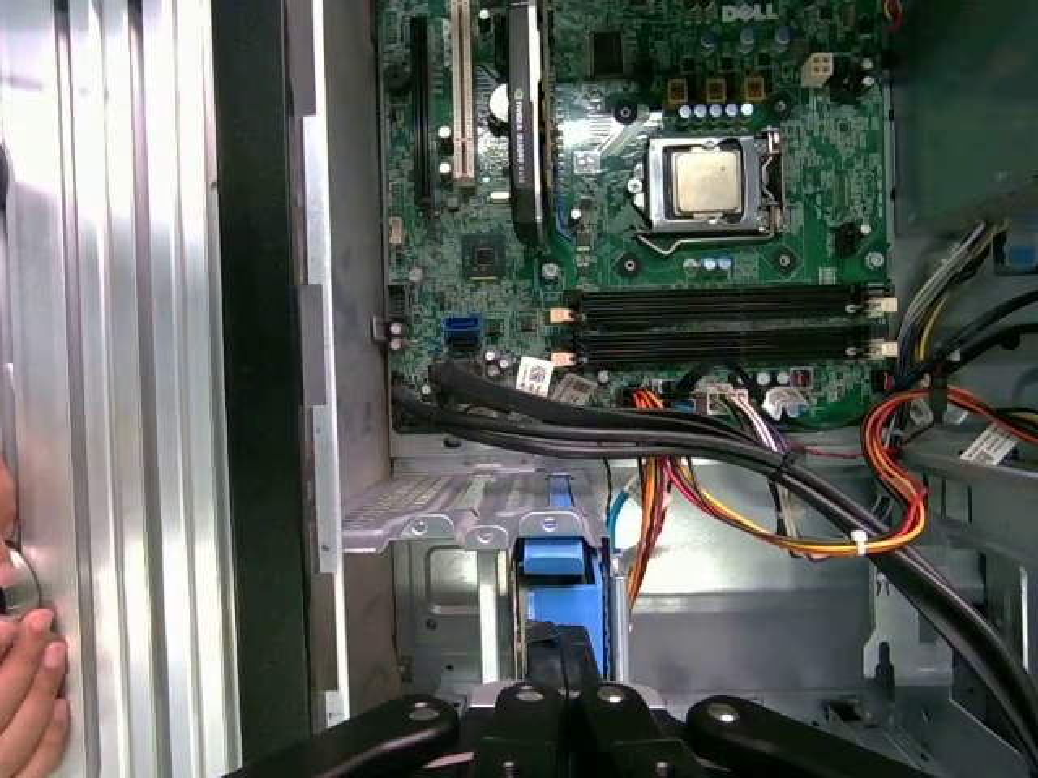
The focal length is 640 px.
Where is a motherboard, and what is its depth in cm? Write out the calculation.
Location: (488, 261)
Edge pixels: (385, 213), (884, 213)
Size in the image = 884 − 385 = 499 px
Actual size ≈ 24.3 cm
Distance = focal length × actual size / size in the image = 640 × 24.3 / 499 = 31.2 cm
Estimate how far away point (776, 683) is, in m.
0.330
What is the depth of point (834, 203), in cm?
30.8
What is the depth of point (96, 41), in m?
0.338
